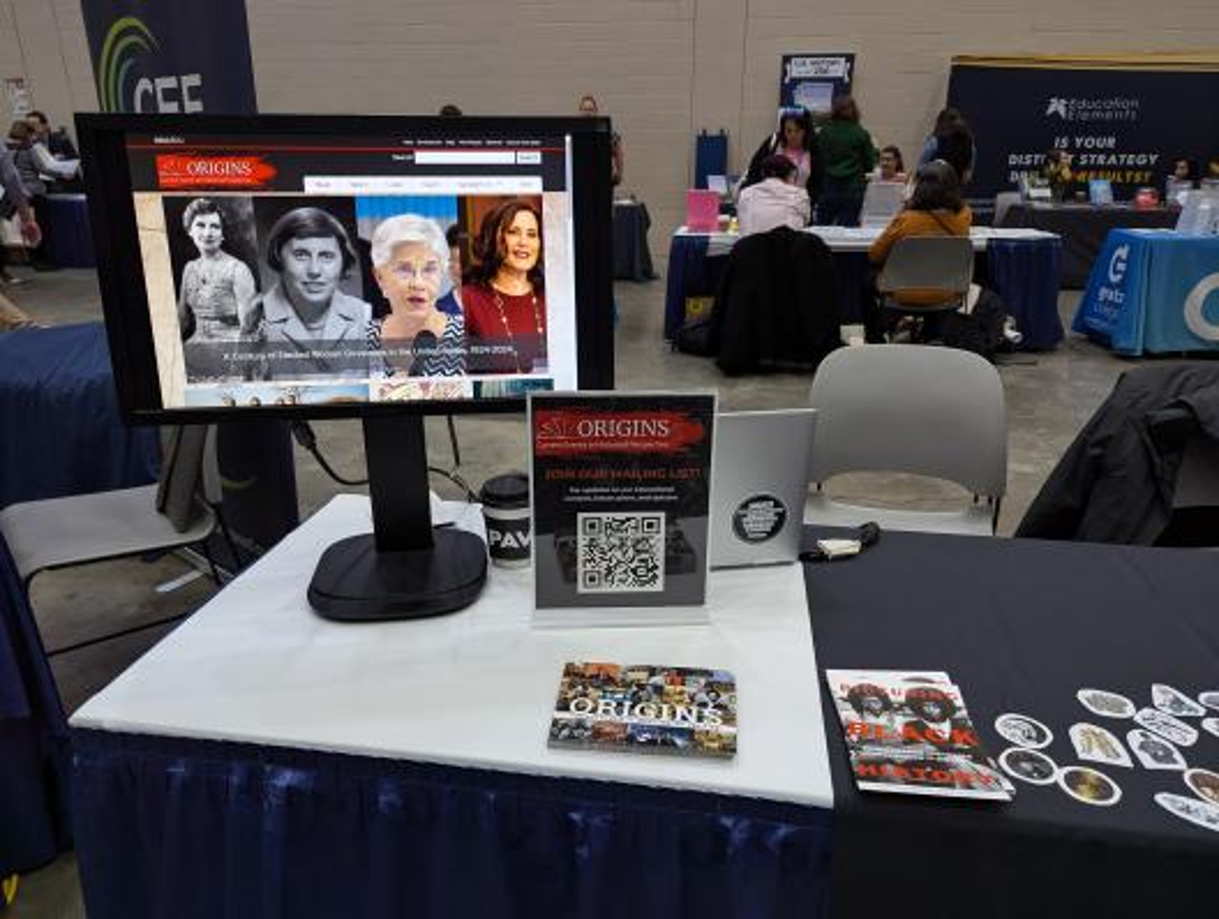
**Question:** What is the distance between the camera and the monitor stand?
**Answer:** around 5.0ft

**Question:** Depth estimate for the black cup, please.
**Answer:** around 4.9ft

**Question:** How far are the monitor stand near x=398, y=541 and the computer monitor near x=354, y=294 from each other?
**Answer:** around 1.1ft

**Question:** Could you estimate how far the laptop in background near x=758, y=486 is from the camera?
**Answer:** around 4.8ft

